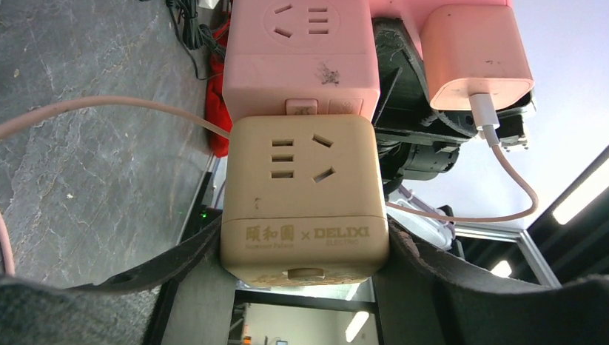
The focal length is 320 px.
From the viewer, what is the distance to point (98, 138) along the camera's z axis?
206 mm

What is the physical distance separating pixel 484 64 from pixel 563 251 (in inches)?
94.61

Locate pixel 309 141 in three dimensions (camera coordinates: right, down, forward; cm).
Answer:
(0.2, -1.2, 11.9)

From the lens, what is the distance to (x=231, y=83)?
0.394 feet

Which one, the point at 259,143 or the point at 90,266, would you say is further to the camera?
the point at 90,266

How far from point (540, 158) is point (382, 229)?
0.906m

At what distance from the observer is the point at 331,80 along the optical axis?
0.121 m

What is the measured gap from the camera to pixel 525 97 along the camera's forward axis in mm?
244

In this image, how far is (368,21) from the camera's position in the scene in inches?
5.40

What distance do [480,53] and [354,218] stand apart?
0.331 ft

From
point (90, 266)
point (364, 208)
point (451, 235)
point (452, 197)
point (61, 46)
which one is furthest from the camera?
point (452, 197)

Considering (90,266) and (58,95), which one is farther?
(90,266)

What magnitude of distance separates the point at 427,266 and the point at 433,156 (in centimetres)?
26.6

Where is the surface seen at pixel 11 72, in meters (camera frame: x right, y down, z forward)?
(-0.122, -0.042, 0.135)

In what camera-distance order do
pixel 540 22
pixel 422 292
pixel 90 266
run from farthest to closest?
pixel 540 22 > pixel 90 266 > pixel 422 292

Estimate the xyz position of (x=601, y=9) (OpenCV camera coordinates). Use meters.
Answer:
(0.560, -0.306, 0.588)

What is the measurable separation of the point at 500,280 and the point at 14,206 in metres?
0.190

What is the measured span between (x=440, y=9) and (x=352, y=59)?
6.8 centimetres

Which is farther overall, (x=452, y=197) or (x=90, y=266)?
(x=452, y=197)

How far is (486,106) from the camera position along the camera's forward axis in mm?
144

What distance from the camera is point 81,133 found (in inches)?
7.38

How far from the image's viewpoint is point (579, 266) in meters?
1.815

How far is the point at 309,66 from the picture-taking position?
0.124 metres
